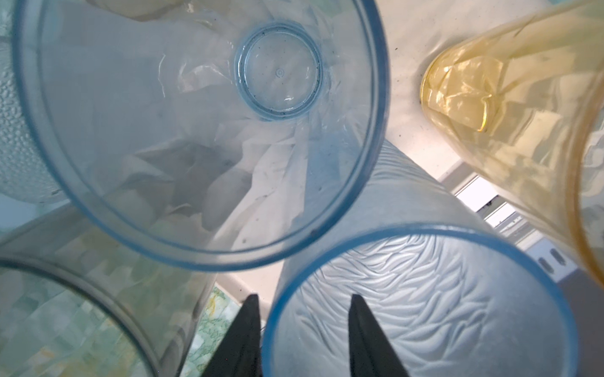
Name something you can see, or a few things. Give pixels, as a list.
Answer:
- blue tumbler (428, 329)

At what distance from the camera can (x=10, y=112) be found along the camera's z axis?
0.12 metres

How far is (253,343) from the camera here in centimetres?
8.9

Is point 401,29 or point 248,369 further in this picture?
point 401,29

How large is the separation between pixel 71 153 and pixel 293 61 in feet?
0.47

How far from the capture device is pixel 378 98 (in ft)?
0.19

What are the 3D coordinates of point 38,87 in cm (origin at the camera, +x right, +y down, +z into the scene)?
(-5.9, -2.1, 6.1)

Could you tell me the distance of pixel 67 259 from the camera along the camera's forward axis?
0.09 m

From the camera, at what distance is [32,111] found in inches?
2.45

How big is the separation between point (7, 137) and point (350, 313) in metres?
0.17

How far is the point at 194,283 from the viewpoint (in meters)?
0.12

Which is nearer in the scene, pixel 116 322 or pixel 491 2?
pixel 116 322

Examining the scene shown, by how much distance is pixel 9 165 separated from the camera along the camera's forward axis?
0.442 feet

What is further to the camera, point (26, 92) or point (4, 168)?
point (4, 168)

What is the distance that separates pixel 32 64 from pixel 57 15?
0.037 feet

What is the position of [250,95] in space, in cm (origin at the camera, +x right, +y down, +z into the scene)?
(-3.5, -6.1, 19.1)

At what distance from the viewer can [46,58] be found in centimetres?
6.0

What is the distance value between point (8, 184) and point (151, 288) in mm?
108
